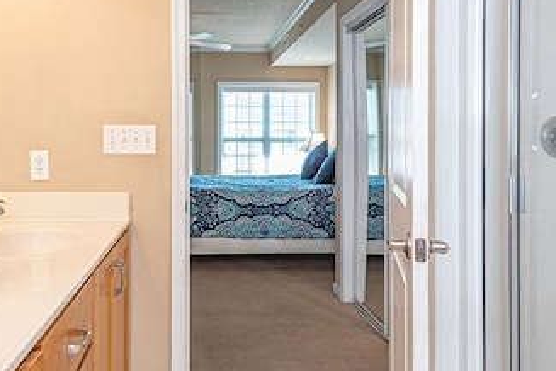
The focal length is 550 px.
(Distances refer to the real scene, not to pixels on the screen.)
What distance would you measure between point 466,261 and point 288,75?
6549 mm

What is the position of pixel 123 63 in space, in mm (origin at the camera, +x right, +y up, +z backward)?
(-606, 476, -2105)

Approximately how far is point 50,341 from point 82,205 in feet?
3.79

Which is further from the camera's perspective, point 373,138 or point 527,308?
point 373,138

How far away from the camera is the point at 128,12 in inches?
82.2

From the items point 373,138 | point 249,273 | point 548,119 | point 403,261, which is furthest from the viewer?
point 373,138

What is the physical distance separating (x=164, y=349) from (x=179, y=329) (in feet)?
0.33

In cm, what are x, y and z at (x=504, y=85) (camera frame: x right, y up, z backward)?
(85, 38, -208)

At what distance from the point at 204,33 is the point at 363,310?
13.8 feet

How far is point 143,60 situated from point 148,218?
2.03ft

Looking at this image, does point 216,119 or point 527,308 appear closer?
point 527,308

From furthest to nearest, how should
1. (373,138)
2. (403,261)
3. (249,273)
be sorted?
1. (373,138)
2. (249,273)
3. (403,261)

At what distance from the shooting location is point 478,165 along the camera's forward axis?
2.16 meters

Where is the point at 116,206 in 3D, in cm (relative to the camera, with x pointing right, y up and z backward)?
(-63, -8, -213)

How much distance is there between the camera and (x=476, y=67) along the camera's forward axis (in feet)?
6.97

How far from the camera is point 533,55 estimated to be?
2031 mm

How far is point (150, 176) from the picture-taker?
2145mm

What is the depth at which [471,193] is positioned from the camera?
216 centimetres

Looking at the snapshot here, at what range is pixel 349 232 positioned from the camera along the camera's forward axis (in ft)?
12.9

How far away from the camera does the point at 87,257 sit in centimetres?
148

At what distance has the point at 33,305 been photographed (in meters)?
1.06

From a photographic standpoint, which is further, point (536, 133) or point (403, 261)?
point (536, 133)

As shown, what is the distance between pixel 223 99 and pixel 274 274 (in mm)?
4225
